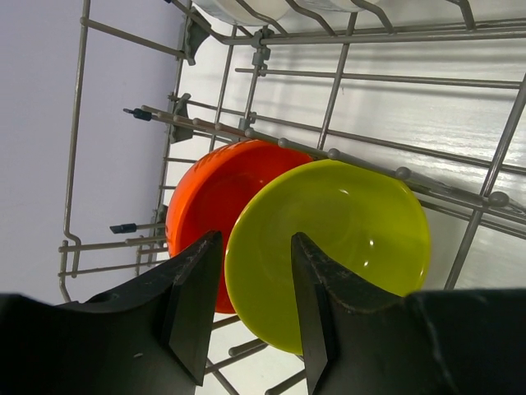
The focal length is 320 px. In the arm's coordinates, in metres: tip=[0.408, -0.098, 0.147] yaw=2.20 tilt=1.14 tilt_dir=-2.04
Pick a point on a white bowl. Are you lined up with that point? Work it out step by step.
White bowl: pixel (228, 11)
Where the gripper would land, going straight down: (341, 232)
Error right in the image ≈ -0.053 m
Error up in the image ≈ 0.148 m
Image right, in the arm's axes = (cos(yaw), sin(yaw)) = (cos(2.20), sin(2.20)) = (-0.589, 0.808)
Image up, in the arm's axes = (-sin(yaw), cos(yaw)) = (-0.808, -0.589)
Move = error right × image right + error up × image up = -0.053 × (-0.589, 0.808) + 0.148 × (-0.808, -0.589) = (-0.088, -0.130) m
New position = tip + move = (0.408, -0.098) + (-0.088, -0.130) = (0.320, -0.228) m
Length of the move = √((-0.088)² + (-0.130)²) = 0.157 m
Lined up (within 0.02 m)? 0.157 ≥ 0.02, so no
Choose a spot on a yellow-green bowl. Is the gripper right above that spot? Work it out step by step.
Yellow-green bowl: pixel (362, 216)
Where the gripper would land, going straight down: (341, 232)
Error right in the image ≈ 0.012 m
Error up in the image ≈ 0.010 m
Image right, in the arm's axes = (cos(yaw), sin(yaw)) = (cos(2.20), sin(2.20)) = (-0.589, 0.808)
Image up, in the arm's axes = (-sin(yaw), cos(yaw)) = (-0.808, -0.589)
Move = error right × image right + error up × image up = 0.012 × (-0.589, 0.808) + 0.010 × (-0.808, -0.589) = (-0.015, 0.004) m
New position = tip + move = (0.408, -0.098) + (-0.015, 0.004) = (0.393, -0.094) m
Length of the move = √((-0.015)² + 0.004²) = 0.016 m
Lined up (within 0.02 m)? 0.016 < 0.02, so yes
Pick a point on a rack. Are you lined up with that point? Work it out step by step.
Rack: pixel (490, 209)
Where the gripper would land, going straight down: (341, 232)
Error right in the image ≈ 0.075 m
Error up in the image ≈ 0.012 m
Image right, in the arm's axes = (cos(yaw), sin(yaw)) = (cos(2.20), sin(2.20)) = (-0.589, 0.808)
Image up, in the arm's axes = (-sin(yaw), cos(yaw)) = (-0.808, -0.589)
Move = error right × image right + error up × image up = 0.075 × (-0.589, 0.808) + 0.012 × (-0.808, -0.589) = (-0.054, 0.054) m
New position = tip + move = (0.408, -0.098) + (-0.054, 0.054) = (0.354, -0.044) m
Length of the move = √((-0.054)² + 0.054²) = 0.076 m
Lined up (within 0.02 m)? 0.076 ≥ 0.02, so no
